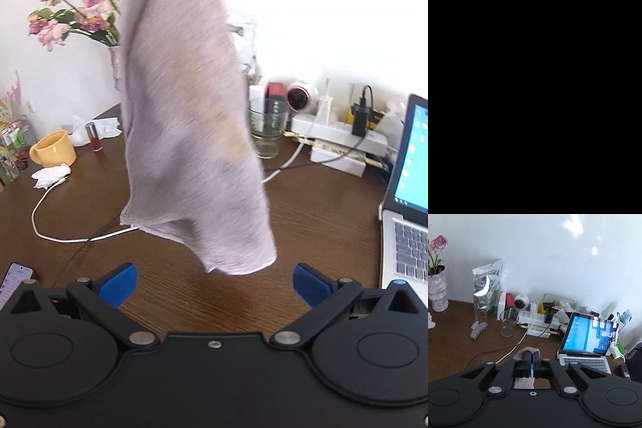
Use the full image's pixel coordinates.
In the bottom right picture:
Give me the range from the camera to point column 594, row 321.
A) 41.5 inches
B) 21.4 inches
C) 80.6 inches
B) 21.4 inches
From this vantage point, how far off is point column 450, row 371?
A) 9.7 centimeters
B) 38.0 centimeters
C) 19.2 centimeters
B) 38.0 centimeters
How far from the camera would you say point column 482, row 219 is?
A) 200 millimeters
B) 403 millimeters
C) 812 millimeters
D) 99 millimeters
B) 403 millimeters
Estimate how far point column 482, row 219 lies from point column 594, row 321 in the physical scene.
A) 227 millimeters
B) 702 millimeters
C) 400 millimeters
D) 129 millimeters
B) 702 millimeters
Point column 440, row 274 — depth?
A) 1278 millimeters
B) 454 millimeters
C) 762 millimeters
B) 454 millimeters
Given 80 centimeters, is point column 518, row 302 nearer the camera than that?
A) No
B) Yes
B) Yes
